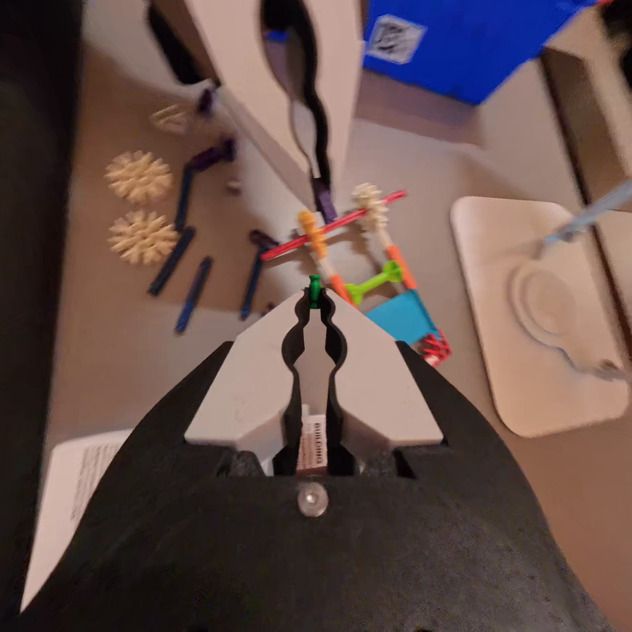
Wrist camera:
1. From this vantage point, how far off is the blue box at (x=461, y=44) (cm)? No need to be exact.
24 centimeters
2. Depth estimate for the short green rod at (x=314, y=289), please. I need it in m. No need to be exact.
0.13 meters
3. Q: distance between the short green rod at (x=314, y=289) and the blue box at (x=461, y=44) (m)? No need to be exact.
0.30 meters
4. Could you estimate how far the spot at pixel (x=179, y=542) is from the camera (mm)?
44 millimeters
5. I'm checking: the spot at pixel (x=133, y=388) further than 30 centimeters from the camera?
no
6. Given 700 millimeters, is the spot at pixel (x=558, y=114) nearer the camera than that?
yes
